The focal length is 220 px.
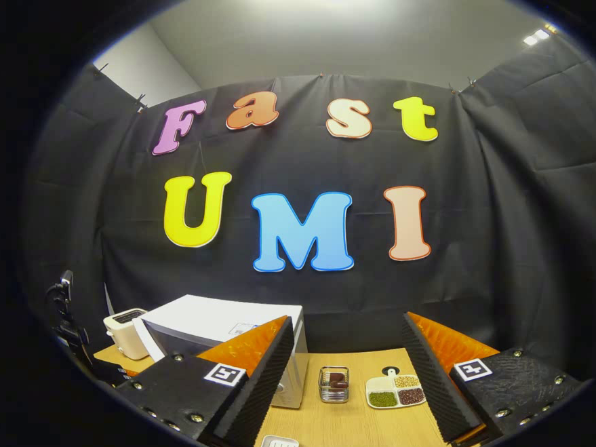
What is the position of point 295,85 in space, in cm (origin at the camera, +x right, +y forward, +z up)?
(-5.1, 78.3, 69.3)

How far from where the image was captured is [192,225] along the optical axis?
0.738 meters

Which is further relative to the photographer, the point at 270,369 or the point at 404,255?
the point at 404,255

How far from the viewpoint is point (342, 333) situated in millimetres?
648

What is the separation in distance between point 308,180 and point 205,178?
38.9cm

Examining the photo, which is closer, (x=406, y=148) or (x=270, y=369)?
(x=270, y=369)

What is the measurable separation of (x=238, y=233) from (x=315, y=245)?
0.885ft

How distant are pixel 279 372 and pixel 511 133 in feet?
3.262

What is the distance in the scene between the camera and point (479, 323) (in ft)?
1.782

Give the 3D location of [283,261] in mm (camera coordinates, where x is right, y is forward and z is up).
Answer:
(-50, 712, -142)

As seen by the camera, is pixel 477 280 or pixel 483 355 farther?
pixel 477 280

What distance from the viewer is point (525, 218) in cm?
42.5

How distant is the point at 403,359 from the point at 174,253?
907mm

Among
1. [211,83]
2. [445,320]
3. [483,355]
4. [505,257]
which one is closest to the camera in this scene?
[483,355]

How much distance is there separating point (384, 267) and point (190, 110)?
112.6cm

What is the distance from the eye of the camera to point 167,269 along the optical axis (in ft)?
2.400

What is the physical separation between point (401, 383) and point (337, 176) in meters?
0.769

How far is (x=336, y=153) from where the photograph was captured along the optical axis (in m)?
0.736

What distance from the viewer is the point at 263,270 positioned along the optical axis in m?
0.713

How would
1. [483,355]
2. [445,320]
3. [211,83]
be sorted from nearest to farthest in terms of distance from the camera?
[483,355] → [445,320] → [211,83]

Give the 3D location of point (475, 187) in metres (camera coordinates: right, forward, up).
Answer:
(0.666, 0.611, 0.165)

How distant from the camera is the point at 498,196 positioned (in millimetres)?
531

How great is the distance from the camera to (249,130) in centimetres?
76.2
